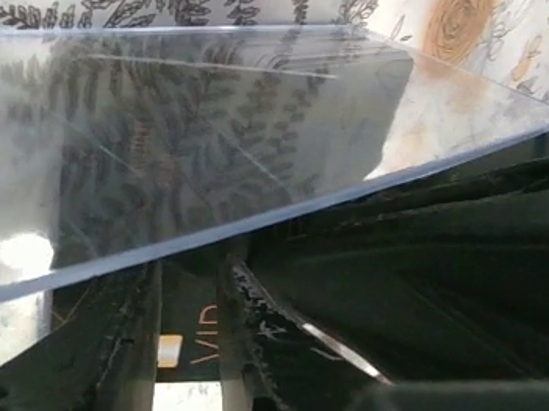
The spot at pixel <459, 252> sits 0.127 meters from the camera.
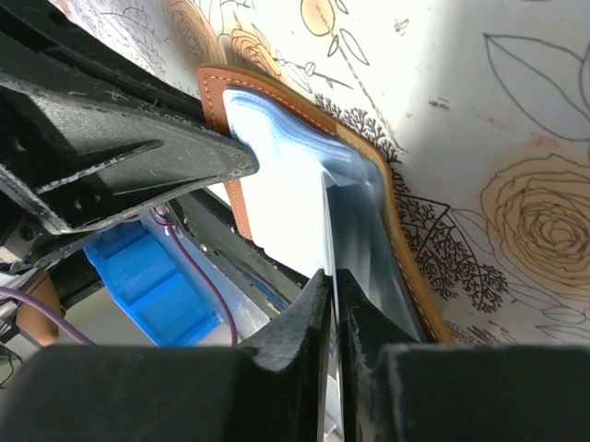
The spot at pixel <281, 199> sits 0.162 meters from the camera.
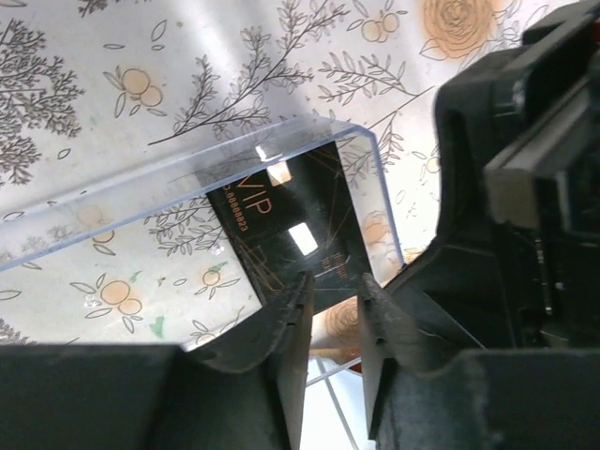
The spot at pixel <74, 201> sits 0.178 meters from the camera.
